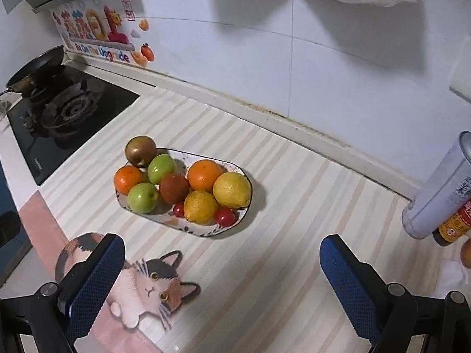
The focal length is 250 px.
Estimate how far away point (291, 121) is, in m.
0.51
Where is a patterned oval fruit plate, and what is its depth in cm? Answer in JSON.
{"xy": [163, 215], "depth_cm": 44.4}
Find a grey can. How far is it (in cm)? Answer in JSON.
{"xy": [425, 208], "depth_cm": 31.0}
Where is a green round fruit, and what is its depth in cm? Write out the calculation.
Pixel: (163, 164)
Edges: (148, 177), (172, 158)
Apparent size = sqrt((172 - 148)^2 + (177 - 158)^2) = 31 px
Physical size: about 5.9 cm
Depth = focal length * physical size / apparent size = 250 * 5.9 / 31 = 47.6 cm
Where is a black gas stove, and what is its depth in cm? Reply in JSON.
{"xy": [51, 122], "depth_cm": 66.2}
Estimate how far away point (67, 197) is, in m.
0.51
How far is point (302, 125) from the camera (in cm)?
50.2
